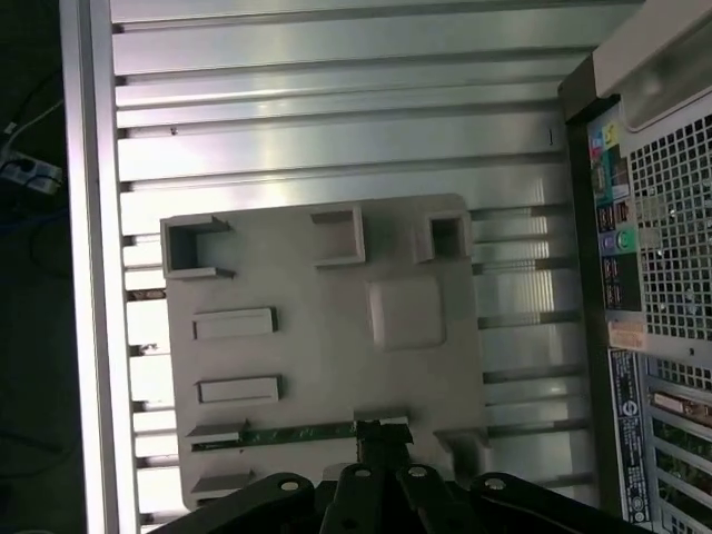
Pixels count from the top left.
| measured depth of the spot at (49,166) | 44.7 in |
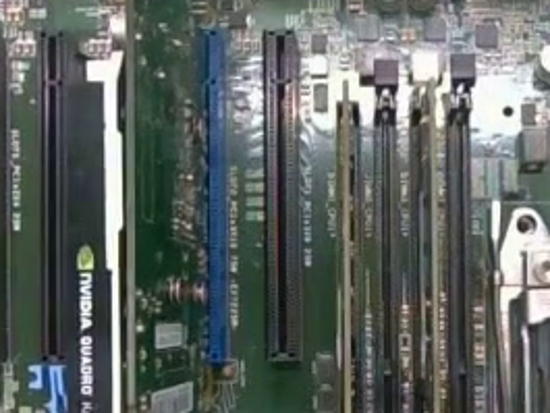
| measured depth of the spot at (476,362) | 8.6 in |
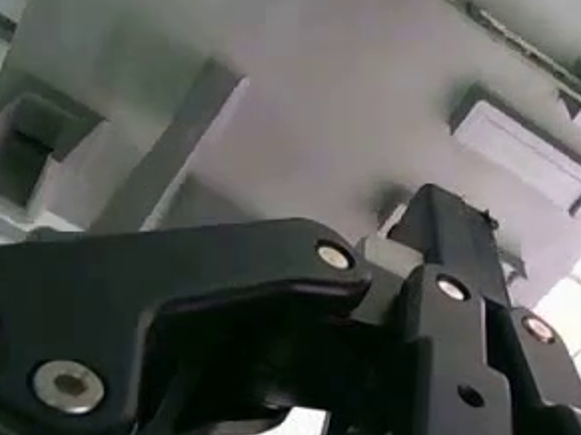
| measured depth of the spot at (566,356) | 4.8 in |
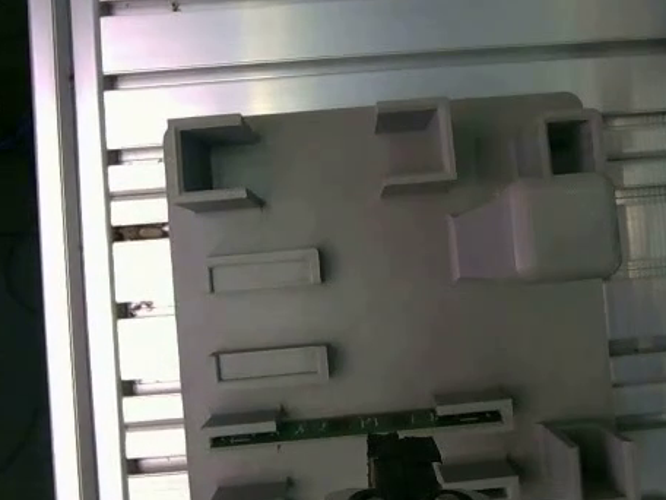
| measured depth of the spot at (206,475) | 11.5 in |
